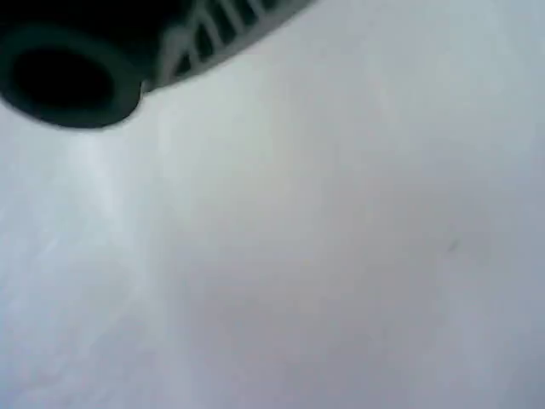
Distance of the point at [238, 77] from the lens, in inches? 9
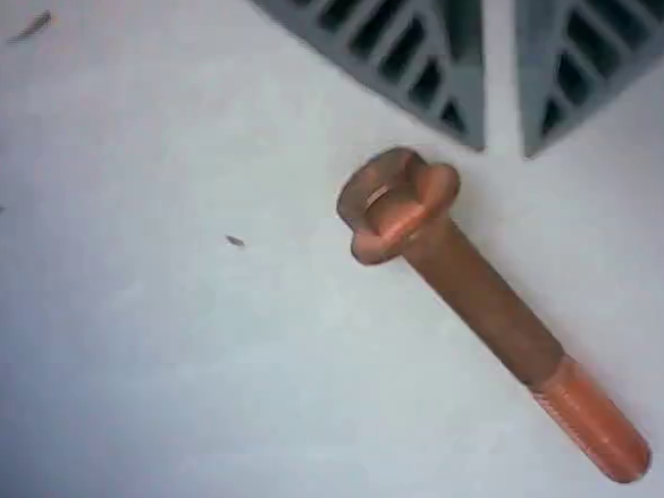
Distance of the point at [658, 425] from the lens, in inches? 6
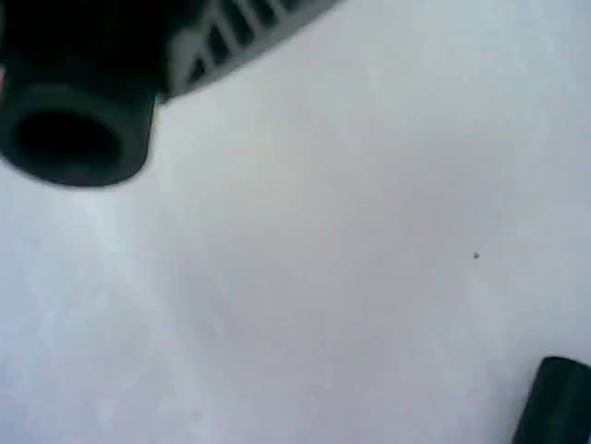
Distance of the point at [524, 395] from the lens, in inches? 9
